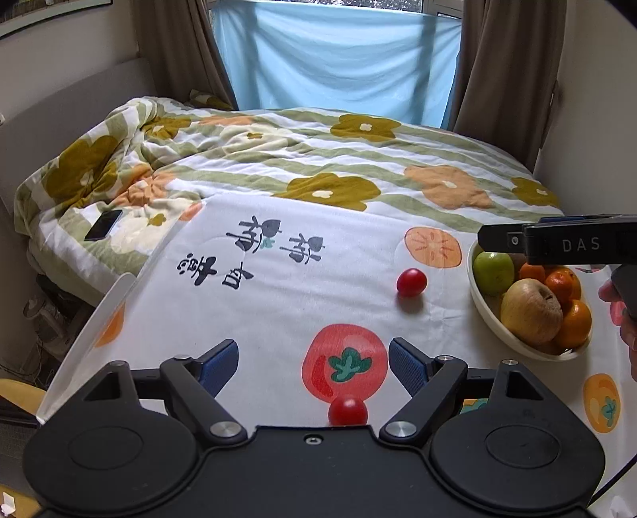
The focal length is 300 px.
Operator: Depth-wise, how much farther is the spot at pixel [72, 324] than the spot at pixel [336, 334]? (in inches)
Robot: 25.6 inches.
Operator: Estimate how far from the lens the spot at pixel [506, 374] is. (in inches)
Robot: 3.2 inches.
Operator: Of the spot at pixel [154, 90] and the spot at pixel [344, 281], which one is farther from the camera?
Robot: The spot at pixel [154, 90].
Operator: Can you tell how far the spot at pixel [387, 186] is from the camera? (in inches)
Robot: 31.3 inches.
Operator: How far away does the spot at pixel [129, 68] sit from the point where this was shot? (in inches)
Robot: 40.4 inches.
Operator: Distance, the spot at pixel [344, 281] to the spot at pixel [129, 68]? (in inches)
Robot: 63.7 inches.
